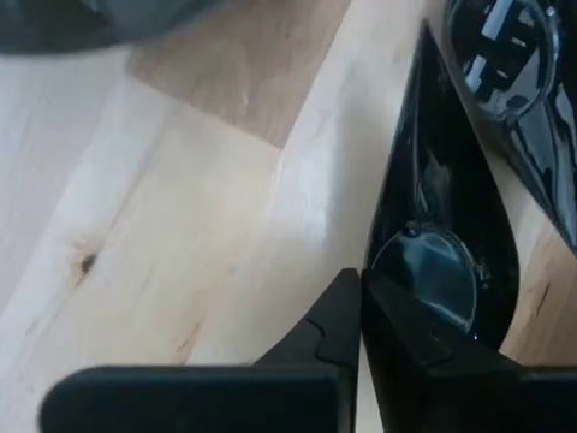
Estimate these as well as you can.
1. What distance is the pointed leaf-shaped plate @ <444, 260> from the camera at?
~10 centimeters.
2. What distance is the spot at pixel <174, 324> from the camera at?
~11 centimeters.
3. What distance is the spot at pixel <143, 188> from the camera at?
~11 centimeters.
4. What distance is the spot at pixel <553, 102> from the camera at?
~10 centimeters.
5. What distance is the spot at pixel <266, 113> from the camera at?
~11 centimeters.
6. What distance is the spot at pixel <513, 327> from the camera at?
~11 centimeters.
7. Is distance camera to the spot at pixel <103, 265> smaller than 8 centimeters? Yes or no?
No.
